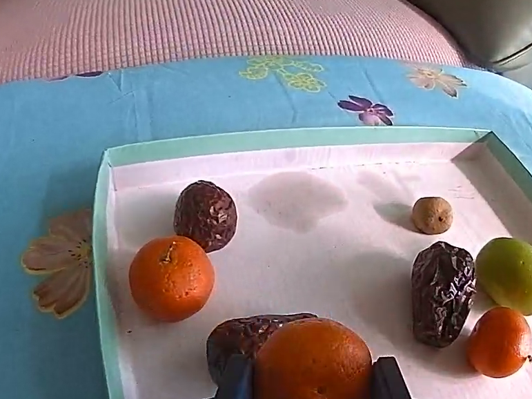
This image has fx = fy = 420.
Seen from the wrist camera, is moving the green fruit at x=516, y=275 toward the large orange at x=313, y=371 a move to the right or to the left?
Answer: Left
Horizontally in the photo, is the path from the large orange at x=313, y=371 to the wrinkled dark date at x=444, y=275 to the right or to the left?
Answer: Right
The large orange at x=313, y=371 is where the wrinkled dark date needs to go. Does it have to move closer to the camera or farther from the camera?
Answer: Closer
